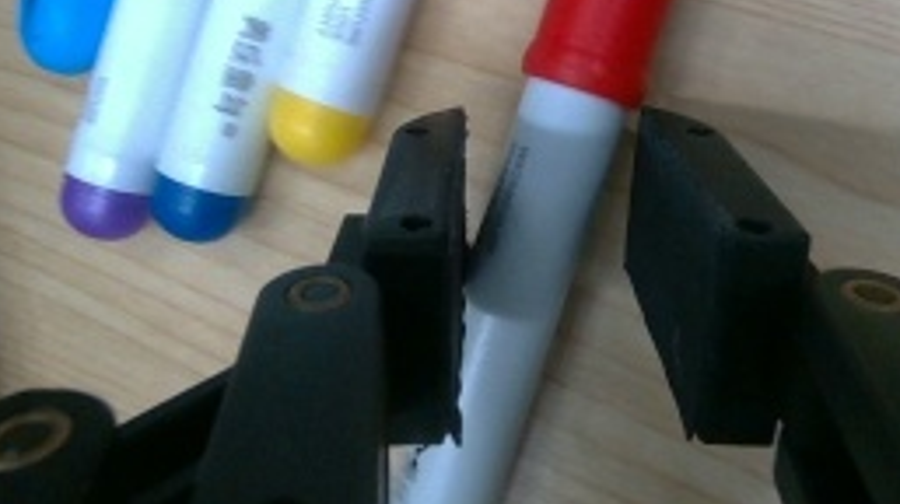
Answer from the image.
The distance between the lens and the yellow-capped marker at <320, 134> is 4.3 inches.
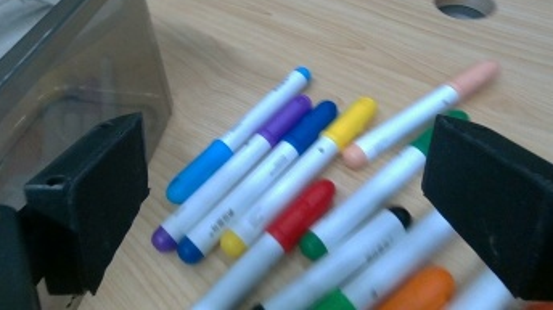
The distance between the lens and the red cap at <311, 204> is 7.5 inches.
